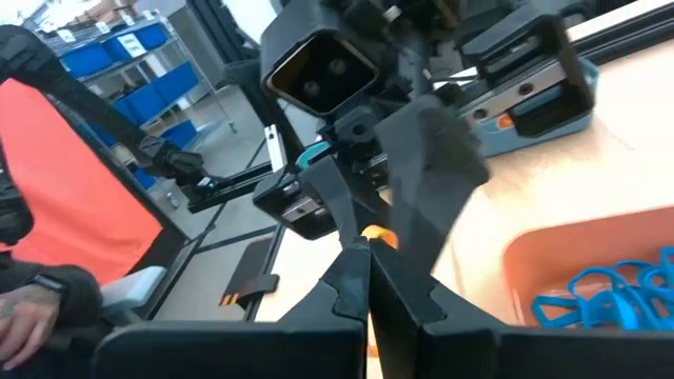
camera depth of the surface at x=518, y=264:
24 centimeters
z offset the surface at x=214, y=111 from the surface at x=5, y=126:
292 centimeters
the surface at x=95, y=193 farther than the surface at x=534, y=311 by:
166 centimeters
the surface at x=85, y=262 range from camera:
171 centimeters
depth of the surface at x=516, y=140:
40 centimeters
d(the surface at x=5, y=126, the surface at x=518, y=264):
221 centimeters
